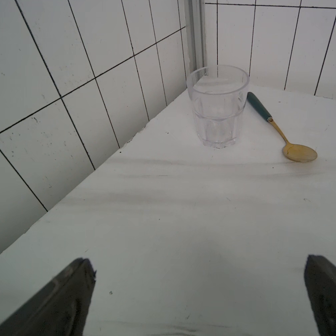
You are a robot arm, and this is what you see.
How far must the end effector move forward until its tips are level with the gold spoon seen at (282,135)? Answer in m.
0.233 m.
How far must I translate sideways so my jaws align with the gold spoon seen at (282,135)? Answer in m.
Right by 0.134 m.
